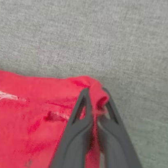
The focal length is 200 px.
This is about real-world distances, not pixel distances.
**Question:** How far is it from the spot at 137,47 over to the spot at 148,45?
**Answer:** 0.007 m

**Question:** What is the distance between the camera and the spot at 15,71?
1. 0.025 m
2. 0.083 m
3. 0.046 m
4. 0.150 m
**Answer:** 4.

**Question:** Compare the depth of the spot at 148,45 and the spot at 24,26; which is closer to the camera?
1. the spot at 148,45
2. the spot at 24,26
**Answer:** 1.

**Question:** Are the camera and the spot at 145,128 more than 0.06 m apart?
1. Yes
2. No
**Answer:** 1.

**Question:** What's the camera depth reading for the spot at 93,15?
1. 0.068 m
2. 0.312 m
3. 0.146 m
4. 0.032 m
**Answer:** 3.

